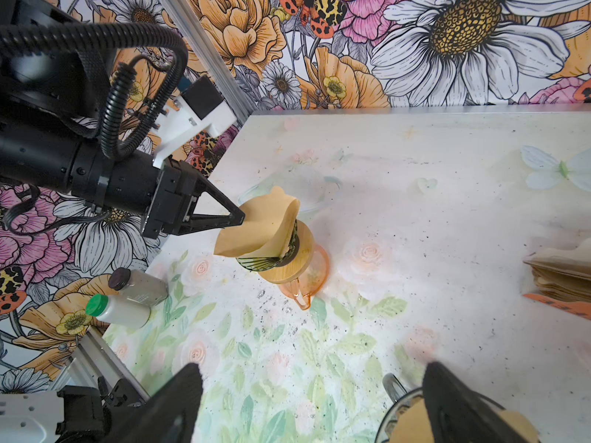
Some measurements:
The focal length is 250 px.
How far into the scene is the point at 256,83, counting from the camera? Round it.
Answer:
78 cm
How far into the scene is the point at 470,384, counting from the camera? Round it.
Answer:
28 cm
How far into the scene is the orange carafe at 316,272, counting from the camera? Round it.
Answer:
41 cm
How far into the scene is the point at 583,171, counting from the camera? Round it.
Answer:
34 cm
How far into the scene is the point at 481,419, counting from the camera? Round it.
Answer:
6 cm
